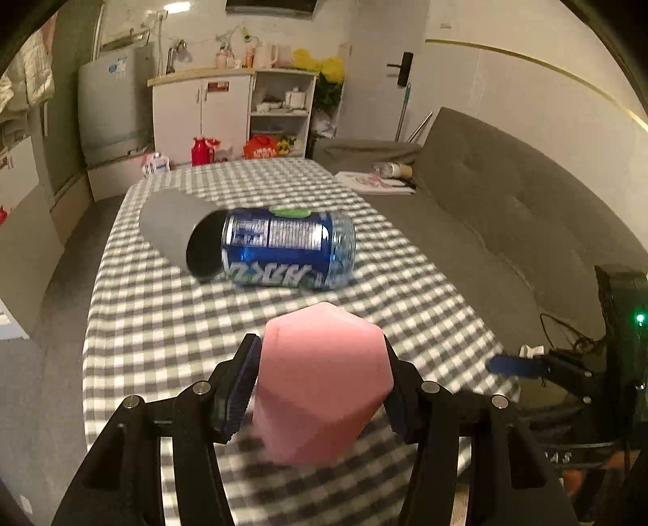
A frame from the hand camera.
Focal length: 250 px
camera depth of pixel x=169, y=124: 126.8 cm
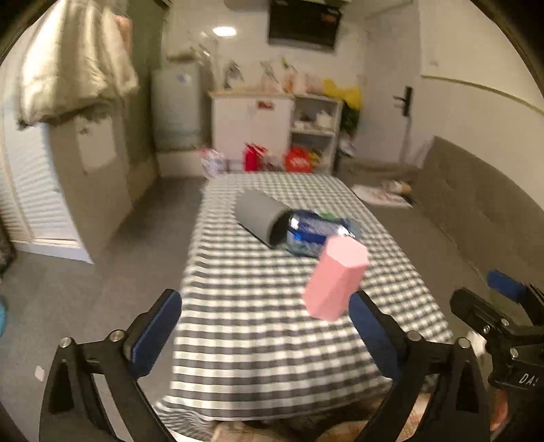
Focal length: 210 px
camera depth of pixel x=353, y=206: 48.5 cm
